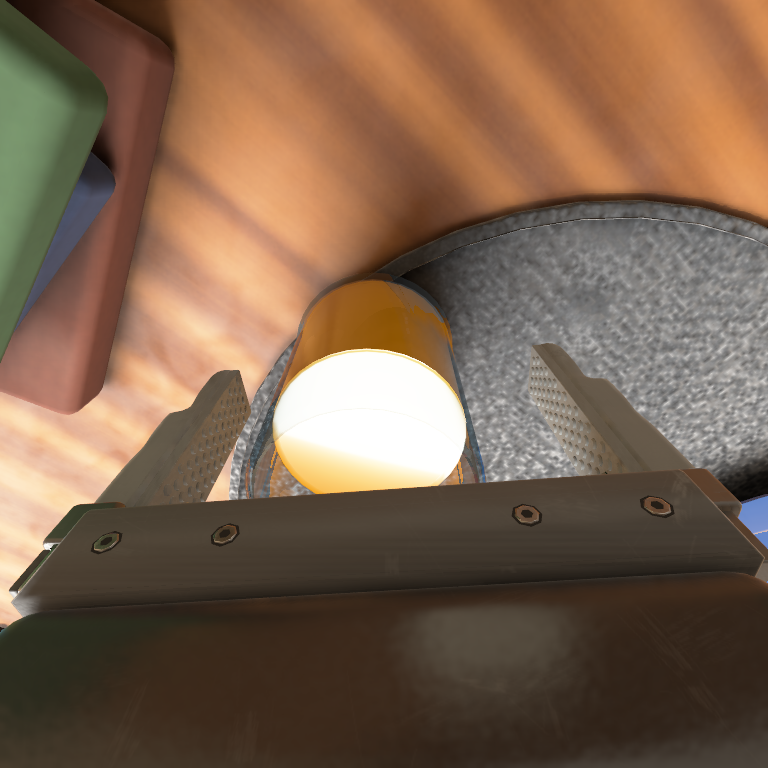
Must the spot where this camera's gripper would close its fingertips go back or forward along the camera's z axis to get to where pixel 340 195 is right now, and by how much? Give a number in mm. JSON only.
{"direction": "forward", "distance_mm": 52}

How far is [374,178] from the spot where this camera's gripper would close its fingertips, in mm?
113

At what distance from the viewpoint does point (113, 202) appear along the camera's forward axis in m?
0.189

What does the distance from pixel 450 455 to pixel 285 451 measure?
70 mm

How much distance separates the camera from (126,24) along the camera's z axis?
6.30 inches

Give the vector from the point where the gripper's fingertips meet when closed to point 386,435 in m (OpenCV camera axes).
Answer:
(0.000, 0.023, 0.010)

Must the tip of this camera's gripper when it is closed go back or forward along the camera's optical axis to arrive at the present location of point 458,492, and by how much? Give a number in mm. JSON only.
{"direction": "back", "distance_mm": 89}

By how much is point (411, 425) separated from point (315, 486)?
0.053 m

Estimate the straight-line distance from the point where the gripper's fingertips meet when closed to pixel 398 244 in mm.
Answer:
98

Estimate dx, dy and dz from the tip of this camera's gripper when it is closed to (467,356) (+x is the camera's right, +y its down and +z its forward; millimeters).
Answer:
(50, -15, 92)

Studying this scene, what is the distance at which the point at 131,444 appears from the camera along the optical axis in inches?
11.58

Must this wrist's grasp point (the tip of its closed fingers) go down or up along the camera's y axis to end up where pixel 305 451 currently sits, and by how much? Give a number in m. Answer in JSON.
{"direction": "down", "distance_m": 0.030}

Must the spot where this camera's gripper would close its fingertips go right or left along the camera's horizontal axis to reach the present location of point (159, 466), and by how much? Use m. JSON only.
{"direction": "left", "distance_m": 0.060}

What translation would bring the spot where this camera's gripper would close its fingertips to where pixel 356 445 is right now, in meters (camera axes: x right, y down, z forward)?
(-0.012, 0.027, 0.013)

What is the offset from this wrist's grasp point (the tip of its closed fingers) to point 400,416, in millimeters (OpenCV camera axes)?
(6, 15, 6)

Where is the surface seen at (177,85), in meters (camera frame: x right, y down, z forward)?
(-0.095, -0.138, 0.194)

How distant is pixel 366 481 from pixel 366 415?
3.5 centimetres

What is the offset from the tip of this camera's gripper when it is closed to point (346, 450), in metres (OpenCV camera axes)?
(-0.016, 0.030, 0.014)

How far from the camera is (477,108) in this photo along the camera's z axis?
0.649ft

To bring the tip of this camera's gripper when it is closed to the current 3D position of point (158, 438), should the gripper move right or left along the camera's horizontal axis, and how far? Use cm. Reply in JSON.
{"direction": "left", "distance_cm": 6.6}
